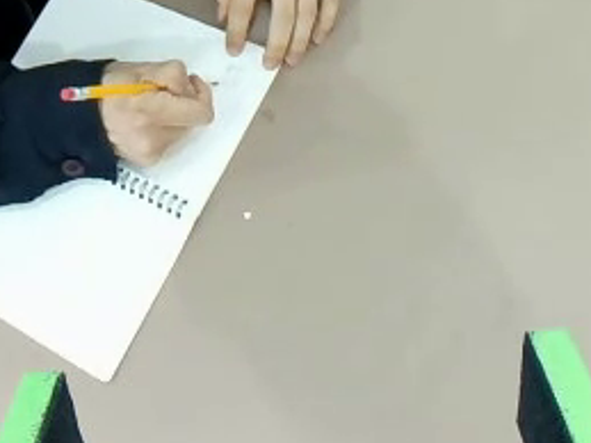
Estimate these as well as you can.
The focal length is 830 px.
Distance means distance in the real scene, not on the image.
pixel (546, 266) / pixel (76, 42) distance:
408 mm.
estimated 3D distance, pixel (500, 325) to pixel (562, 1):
254 mm.
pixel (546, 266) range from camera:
570 mm.
